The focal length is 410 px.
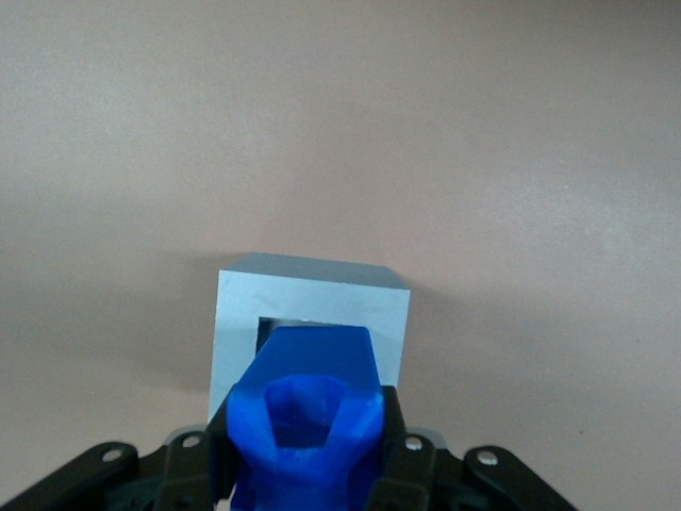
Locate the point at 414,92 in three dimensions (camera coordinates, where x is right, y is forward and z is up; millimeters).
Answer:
(44, 261, 105)

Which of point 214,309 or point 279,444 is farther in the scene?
point 214,309

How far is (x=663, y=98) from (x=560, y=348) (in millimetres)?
181

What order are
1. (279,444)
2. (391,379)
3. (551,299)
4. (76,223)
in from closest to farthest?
(279,444) → (391,379) → (76,223) → (551,299)

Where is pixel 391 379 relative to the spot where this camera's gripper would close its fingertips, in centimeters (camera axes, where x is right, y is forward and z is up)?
(3.2, 4.5, -0.7)

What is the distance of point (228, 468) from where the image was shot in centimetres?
11.5

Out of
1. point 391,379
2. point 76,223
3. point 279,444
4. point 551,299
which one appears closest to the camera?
point 279,444

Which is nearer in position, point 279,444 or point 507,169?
point 279,444

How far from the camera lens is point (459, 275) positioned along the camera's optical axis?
0.907 ft

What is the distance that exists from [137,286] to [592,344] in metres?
0.31

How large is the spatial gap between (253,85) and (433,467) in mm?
236

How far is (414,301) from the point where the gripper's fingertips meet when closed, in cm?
13.6

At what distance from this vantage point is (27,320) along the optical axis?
0.27 metres

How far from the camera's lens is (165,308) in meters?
0.27

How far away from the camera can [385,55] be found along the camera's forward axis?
0.26m

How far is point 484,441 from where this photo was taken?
0.29 metres

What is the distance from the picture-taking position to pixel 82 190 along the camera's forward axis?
25.8 cm

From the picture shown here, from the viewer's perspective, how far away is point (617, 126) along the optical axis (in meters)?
0.27

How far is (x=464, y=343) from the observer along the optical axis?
282 millimetres

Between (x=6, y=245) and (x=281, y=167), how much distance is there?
18.2 centimetres

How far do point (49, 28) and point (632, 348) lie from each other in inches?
17.19

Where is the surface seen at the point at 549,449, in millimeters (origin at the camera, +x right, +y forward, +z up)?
(148, 295, -141)

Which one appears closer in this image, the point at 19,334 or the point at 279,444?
the point at 279,444

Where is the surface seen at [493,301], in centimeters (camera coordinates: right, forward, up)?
(10.1, 28.0, -3.1)

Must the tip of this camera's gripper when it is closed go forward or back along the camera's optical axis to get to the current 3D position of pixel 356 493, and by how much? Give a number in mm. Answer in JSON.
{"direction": "back", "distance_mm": 44}

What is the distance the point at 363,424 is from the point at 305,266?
4.98 inches

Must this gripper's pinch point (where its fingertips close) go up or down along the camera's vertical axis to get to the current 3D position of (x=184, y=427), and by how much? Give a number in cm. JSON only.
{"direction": "down", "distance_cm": 6.5}
